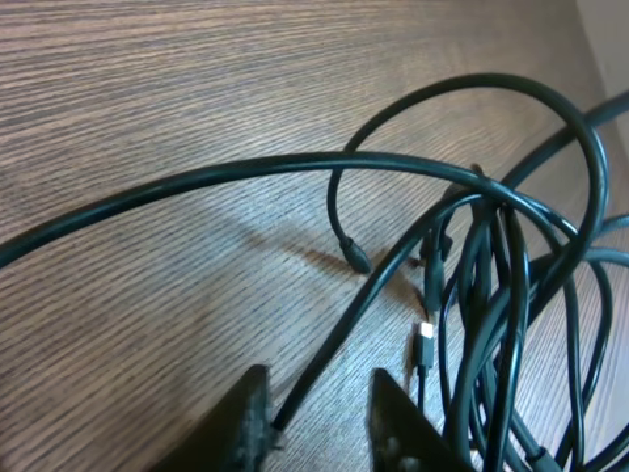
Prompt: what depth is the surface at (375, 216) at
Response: Looks like 8.7 inches.

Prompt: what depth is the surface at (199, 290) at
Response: Looks like 5.9 inches.

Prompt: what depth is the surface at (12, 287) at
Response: Looks like 4.5 inches.

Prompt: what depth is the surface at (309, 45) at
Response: Looks like 8.4 inches.

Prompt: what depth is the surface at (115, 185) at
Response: Looks like 5.4 inches.

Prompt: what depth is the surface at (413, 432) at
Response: Looks like 2.5 inches.

